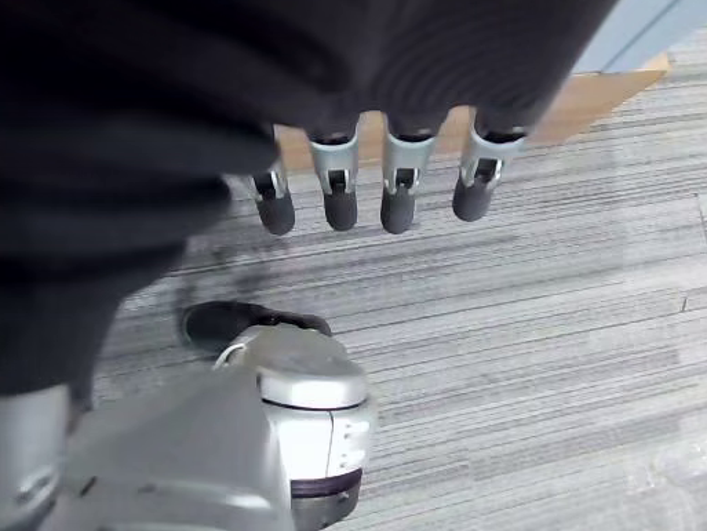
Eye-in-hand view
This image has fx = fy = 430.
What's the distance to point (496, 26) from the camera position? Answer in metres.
It's about 0.071 metres away.
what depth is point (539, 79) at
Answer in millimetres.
Point (539, 79) sits about 88 millimetres away.
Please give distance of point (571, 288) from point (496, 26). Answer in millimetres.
Somewhere around 648 millimetres.
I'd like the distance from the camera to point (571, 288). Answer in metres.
About 0.645 metres.
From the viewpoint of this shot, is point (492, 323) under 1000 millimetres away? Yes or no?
yes
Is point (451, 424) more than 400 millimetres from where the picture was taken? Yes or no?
yes
